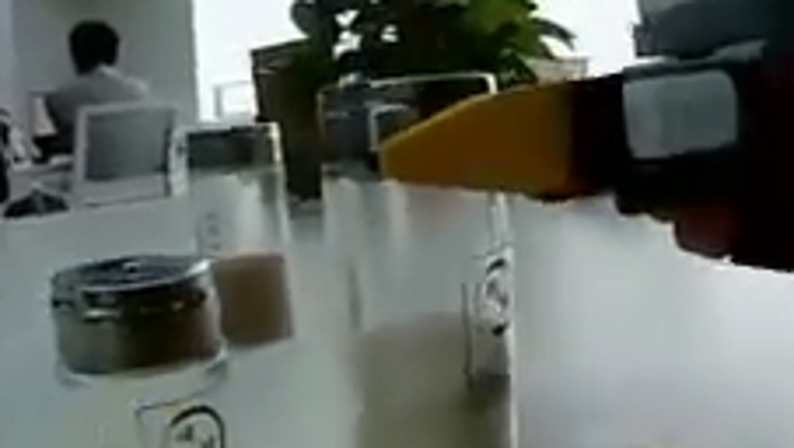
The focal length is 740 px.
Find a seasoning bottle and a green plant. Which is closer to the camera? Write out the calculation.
Seasoning bottle: at (134, 316), depth: about 17.1 cm
Green plant: at (445, 12), depth: about 93.2 cm
Compare the depths: 17.1 < 93.2
Answer: seasoning bottle
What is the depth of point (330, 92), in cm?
20.9
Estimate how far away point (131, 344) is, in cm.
17.0
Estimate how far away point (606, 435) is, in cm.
24.8
